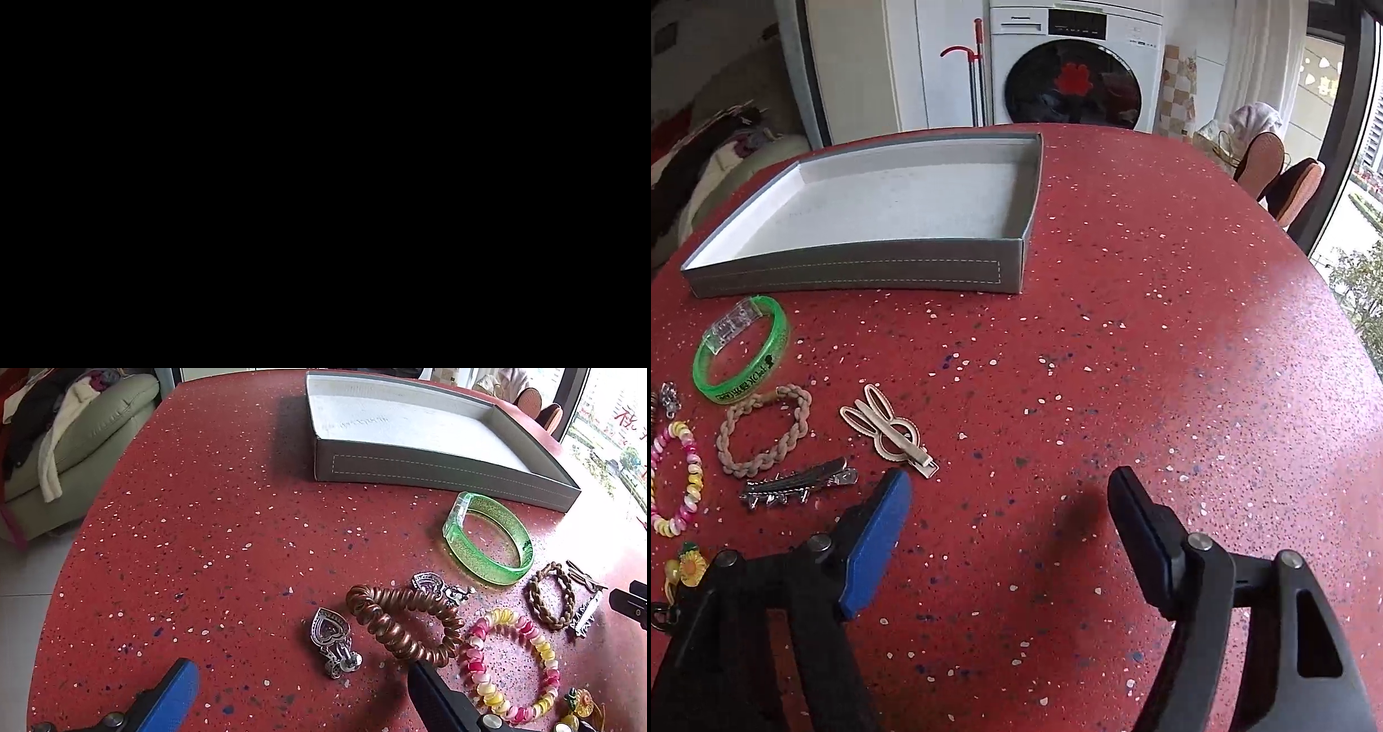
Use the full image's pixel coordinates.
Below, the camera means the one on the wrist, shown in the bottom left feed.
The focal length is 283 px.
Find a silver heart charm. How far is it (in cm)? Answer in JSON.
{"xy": [331, 635], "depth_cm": 12.3}
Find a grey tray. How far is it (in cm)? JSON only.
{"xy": [436, 473], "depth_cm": 18.1}
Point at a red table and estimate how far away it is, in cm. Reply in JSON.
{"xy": [207, 527], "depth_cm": 17.2}
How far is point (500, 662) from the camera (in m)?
0.120
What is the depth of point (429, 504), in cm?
18.7
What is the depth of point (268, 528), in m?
0.170
